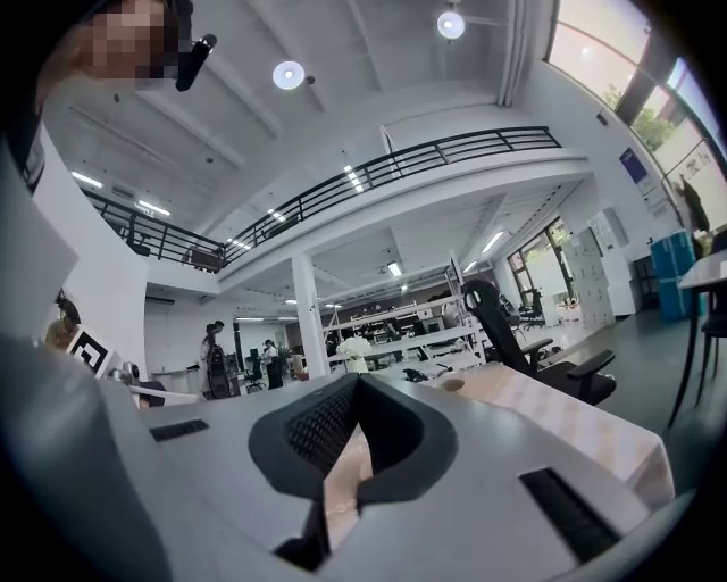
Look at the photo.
Question: Which is farther out, point (261, 274) or point (419, 163)?
Answer: point (261, 274)

Question: Check whether the distance from the camera to point (493, 161) is below 100 cm. Write 1 for yes and 0 for no.
Answer: 0

Question: I'd like the distance from the camera to point (309, 337). [cm] Number only.
Answer: 227

Question: Checking: how far is point (291, 313) from my camera right now, in cm? Number only.
Answer: 531

Question: Please tell me the depth of point (491, 400) as seen from the camera. [cm] Number only.
Answer: 36

